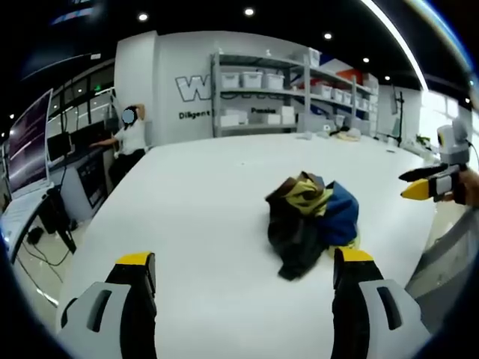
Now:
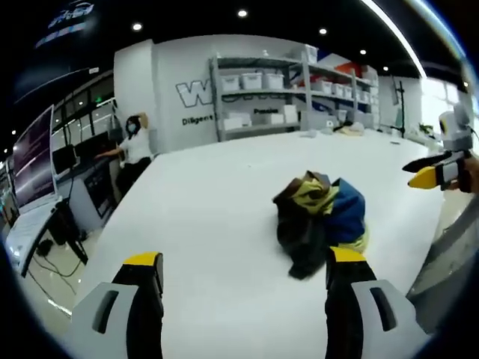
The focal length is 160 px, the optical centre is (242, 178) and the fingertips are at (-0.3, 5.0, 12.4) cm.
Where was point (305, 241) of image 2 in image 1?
[296, 242]
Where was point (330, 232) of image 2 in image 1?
[322, 234]
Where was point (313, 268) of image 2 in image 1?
[302, 269]
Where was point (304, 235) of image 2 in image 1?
[296, 236]
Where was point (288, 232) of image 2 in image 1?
[279, 231]
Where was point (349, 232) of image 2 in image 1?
[341, 235]
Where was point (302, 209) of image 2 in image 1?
[295, 209]
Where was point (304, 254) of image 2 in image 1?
[294, 255]
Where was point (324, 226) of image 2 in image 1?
[316, 227]
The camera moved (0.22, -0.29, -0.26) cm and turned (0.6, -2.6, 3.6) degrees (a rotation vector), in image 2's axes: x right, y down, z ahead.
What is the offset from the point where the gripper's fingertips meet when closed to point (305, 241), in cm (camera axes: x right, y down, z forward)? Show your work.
Match in image 1: (296, 242)
Lens distortion: too large to triangulate
Depth by eye: about 19.3 cm
Right of the camera: about 8.6 cm
Down from the camera: about 8.6 cm
From the fingertips = (right, down, depth) - fingertips = (8.6, 8.6, 19.3) - (-0.3, 5.0, 12.4) = (8.9, 3.6, 6.9) cm
Between the fingers? no
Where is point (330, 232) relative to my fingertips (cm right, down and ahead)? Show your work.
Match in image 1: (322, 234)
Lens distortion: too large to triangulate
Depth by eye: about 21.5 cm
Right of the camera: about 13.9 cm
Down from the camera: about 8.6 cm
From the fingertips = (right, down, depth) - fingertips = (13.9, 8.6, 21.5) - (-0.3, 5.0, 12.4) = (14.2, 3.6, 9.1) cm
Between the fingers? no
